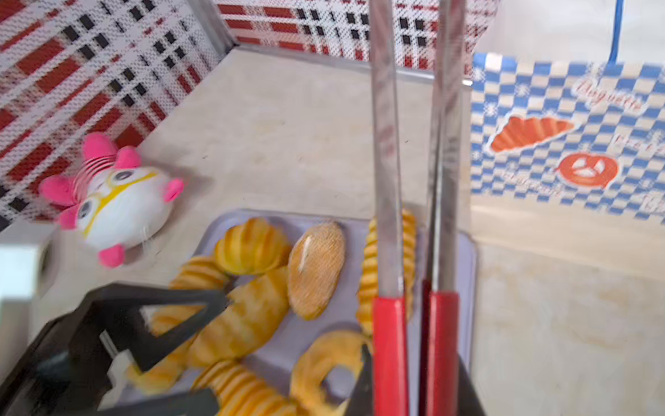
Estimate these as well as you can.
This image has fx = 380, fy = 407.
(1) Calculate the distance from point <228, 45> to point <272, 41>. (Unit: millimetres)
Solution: About 117 millimetres apart.
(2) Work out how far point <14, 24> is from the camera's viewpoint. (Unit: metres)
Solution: 0.637 metres or so.
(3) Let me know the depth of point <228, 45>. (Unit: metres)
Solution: 0.916 metres.
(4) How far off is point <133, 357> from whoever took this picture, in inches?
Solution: It's 13.0 inches away.
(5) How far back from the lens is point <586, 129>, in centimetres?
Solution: Depth: 26.7 centimetres.
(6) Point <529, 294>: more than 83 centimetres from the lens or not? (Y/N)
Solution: N
